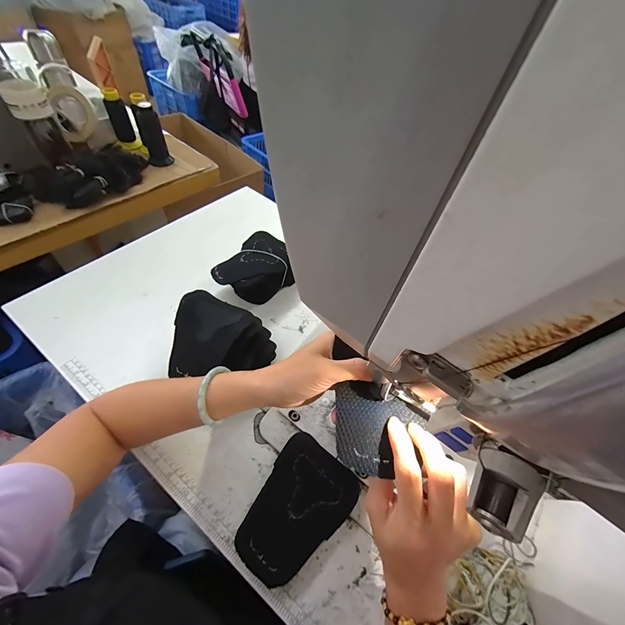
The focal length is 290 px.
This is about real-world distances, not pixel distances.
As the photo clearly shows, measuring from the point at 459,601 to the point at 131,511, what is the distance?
0.476m

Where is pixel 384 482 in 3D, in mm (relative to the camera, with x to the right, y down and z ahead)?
(57, 136, 230)

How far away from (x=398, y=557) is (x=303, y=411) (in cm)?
21.1

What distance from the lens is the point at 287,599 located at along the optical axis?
12.05 inches

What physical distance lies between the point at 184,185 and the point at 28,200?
296mm

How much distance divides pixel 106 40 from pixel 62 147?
2.132 metres

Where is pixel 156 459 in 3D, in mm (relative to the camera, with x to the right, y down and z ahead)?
(-196, 185, 363)

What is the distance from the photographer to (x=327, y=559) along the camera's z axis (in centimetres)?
32.9

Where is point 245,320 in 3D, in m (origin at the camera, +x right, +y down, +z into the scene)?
(-0.094, 0.011, 0.407)

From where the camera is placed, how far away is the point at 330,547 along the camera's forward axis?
33.6 cm

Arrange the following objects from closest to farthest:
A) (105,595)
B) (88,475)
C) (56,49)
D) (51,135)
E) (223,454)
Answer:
1. (105,595)
2. (88,475)
3. (223,454)
4. (51,135)
5. (56,49)

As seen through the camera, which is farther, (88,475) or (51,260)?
(51,260)

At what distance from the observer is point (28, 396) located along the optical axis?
0.566 meters

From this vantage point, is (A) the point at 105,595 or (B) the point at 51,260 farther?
(B) the point at 51,260

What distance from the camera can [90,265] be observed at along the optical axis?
1.724 ft

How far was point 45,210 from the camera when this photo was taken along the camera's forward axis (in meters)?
0.565

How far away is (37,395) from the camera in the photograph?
57.3 centimetres

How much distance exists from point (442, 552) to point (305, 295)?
0.198m

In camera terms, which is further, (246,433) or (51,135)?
(51,135)

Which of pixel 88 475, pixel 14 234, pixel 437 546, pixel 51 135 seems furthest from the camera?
pixel 51 135

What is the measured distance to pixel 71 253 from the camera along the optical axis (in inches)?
24.52

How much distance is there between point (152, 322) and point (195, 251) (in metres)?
0.156

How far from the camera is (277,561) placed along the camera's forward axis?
1.007ft
